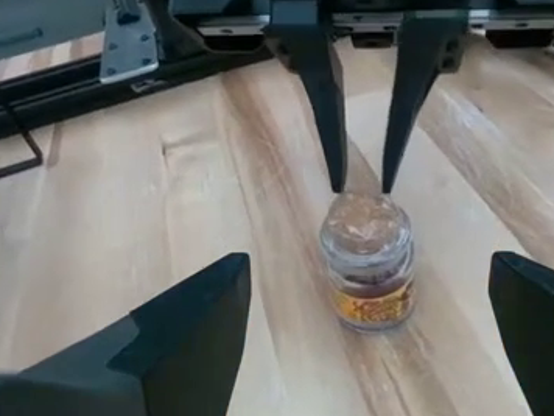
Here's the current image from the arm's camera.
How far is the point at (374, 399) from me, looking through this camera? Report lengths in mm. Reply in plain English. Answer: It's about 212 millimeters away.
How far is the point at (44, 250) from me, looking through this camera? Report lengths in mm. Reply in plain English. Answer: It's about 334 millimeters away.
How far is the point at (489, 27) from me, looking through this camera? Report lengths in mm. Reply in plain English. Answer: It's about 222 millimeters away.
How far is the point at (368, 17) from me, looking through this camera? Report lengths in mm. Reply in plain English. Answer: It's about 227 millimeters away.
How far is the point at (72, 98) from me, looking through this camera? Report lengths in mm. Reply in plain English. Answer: It's about 444 millimeters away.
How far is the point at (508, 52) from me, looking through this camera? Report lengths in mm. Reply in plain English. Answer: It's about 383 millimeters away.
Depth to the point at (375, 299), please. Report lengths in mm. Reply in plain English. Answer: It's 216 millimeters away.
